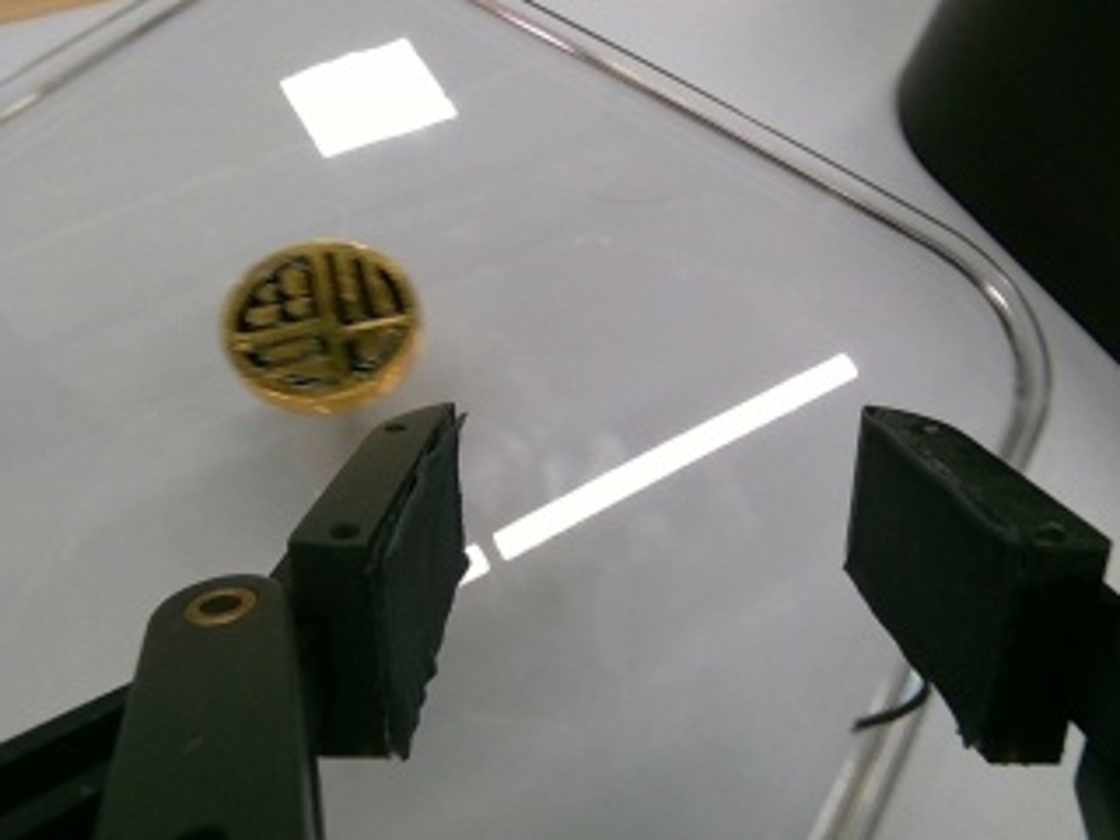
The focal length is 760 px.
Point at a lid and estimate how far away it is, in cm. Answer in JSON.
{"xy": [691, 225], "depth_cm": 19.4}
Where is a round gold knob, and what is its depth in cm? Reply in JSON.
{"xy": [323, 327], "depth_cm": 13.6}
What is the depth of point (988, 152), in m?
0.188
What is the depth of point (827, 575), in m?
0.156
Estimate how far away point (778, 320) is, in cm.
18.3
